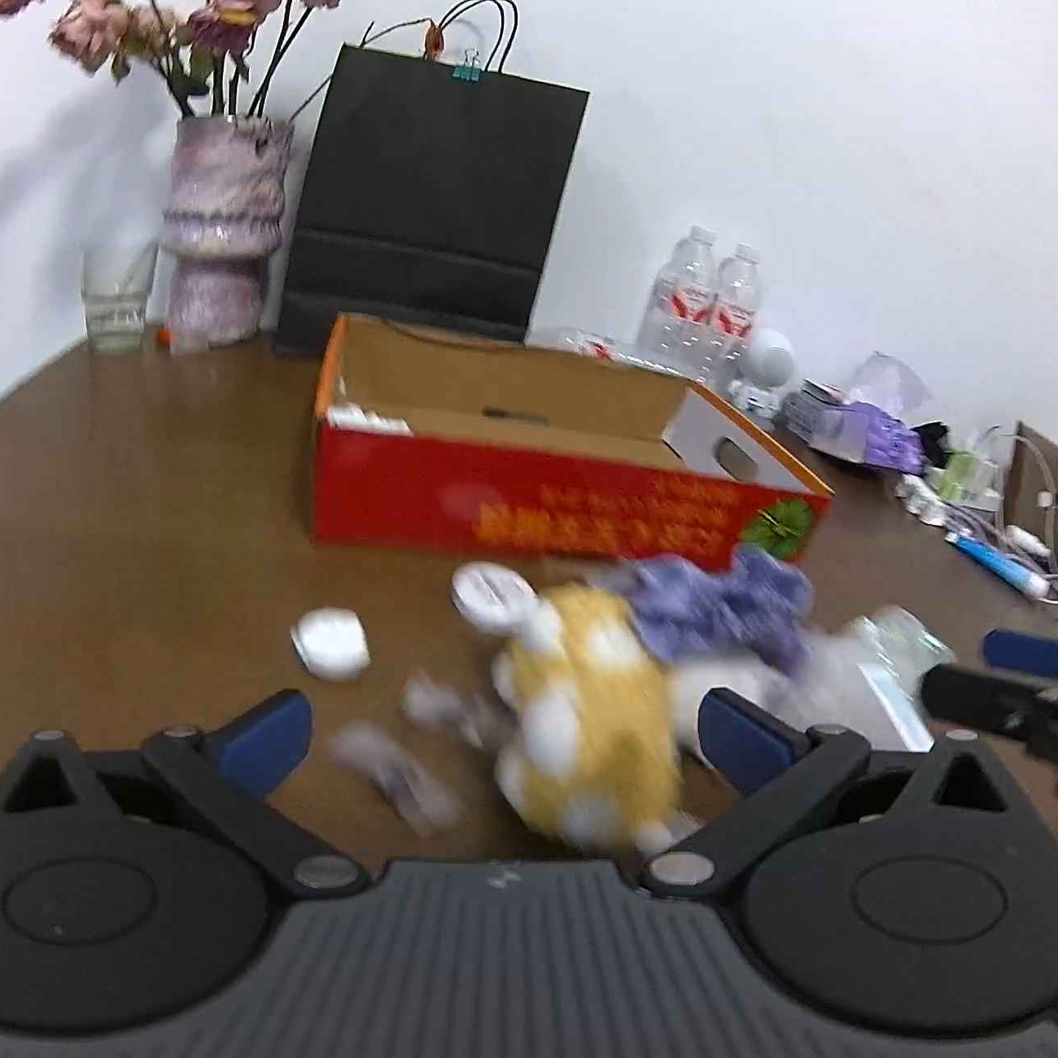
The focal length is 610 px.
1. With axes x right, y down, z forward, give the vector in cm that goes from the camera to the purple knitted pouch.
[7.2, 2.1, 20.2]
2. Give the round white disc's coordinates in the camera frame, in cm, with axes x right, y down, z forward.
[-1.0, 2.4, 30.1]
